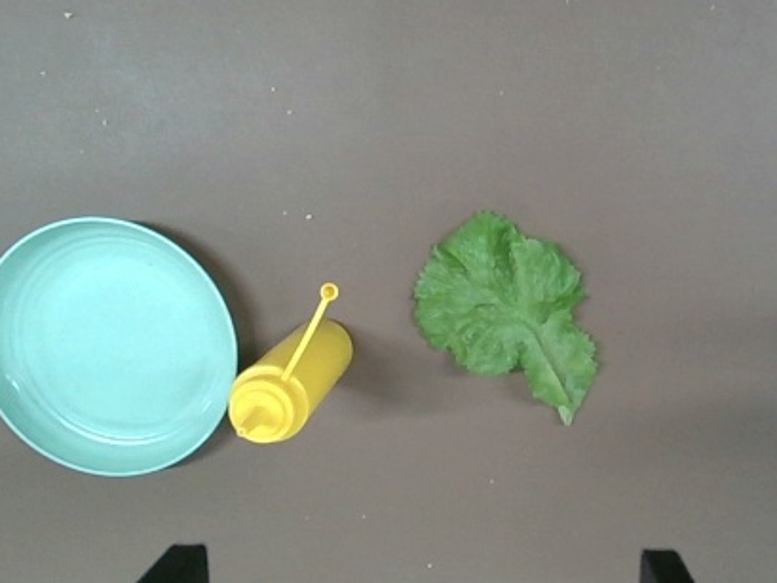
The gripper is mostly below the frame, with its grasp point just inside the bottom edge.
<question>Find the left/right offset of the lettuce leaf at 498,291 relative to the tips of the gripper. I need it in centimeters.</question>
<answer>right by 3 cm</answer>
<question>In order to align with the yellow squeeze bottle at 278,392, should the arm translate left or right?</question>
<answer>left</answer>
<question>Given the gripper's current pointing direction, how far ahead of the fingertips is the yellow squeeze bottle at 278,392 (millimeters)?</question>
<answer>approx. 249 mm</answer>
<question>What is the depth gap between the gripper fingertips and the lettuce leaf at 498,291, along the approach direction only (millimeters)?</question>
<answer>approx. 384 mm</answer>
